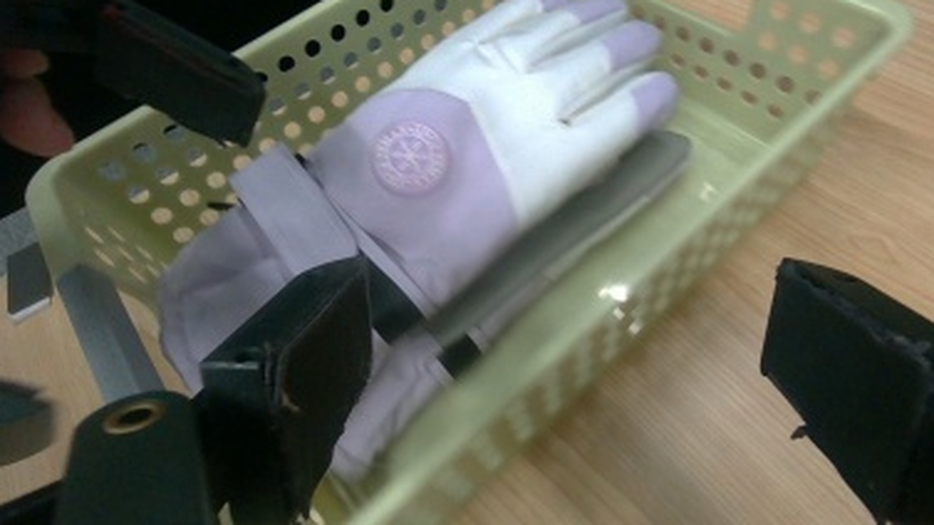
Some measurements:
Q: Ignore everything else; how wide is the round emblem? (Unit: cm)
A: 2.8 cm
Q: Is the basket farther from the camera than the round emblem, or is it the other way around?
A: the basket
